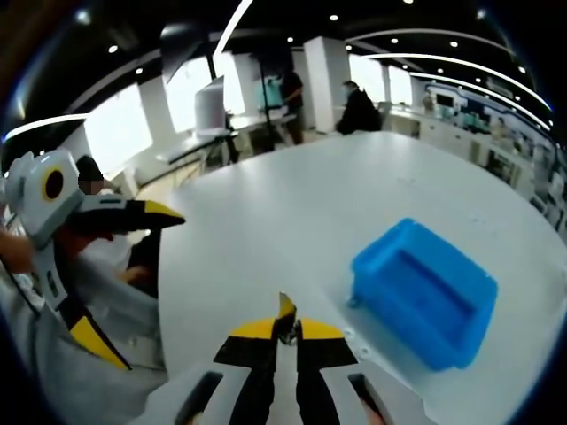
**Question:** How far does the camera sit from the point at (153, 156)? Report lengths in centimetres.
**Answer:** Estimated at 317 cm.

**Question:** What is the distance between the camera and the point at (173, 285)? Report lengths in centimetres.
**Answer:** Roughly 25 cm from the viewpoint.

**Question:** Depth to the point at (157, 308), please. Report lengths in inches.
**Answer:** Around 9 in.

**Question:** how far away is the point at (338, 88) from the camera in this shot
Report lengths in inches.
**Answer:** The depth is 109 in.

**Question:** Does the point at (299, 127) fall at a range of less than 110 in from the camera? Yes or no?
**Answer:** Yes.

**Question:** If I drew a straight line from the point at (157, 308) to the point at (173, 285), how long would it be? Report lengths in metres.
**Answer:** Straight line: 0.05 m.

